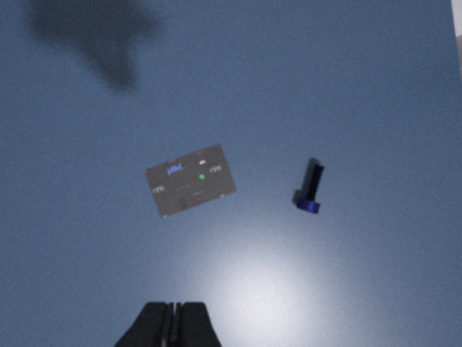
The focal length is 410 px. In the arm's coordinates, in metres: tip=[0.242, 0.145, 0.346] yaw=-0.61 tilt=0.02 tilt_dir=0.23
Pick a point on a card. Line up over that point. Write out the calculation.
Card: at (190, 180)
Going straight down, the gripper lands at: (189, 216)
Offset right in the image: about 0.001 m
Offset up in the image: about 0.039 m
Image right, in the arm's axes = (cos(yaw), sin(yaw)) = (cos(-0.61), sin(-0.61)) = (0.820, -0.573)
Image up, in the arm's axes = (-sin(yaw), cos(yaw)) = (0.573, 0.820)
Move = offset right * image right + offset up * image up = 0.001 * (0.820, -0.573) + 0.039 * (0.573, 0.820) = (0.023, 0.031) m
Goal = tip + move = (0.242, 0.145) + (0.023, 0.031) = (0.265, 0.176) m
Distance to move = sqrt(0.023^2 + 0.031^2) = 0.039 m
Lined up to begin with (within 0.02 m)? 0.039 >= 0.02, so no
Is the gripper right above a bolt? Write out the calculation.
Bolt: at (311, 192)
Going straight down, the gripper lands at: (189, 216)
Offset right in the image: about 0.126 m
Offset up in the image: about 0.026 m
Image right, in the arm's axes = (cos(yaw), sin(yaw)) = (cos(-0.61), sin(-0.61)) = (0.820, -0.573)
Image up, in the arm's axes = (-sin(yaw), cos(yaw)) = (0.573, 0.820)
Move = offset right * image right + offset up * image up = 0.126 * (0.820, -0.573) + 0.026 * (0.573, 0.820) = (0.118, -0.051) m
Goal = tip + move = (0.242, 0.145) + (0.118, -0.051) = (0.360, 0.094) m
Distance to move = sqrt(0.118^2 + (-0.051)^2) = 0.129 m
Lined up (within 0.02 m)? 0.129 >= 0.02, so no
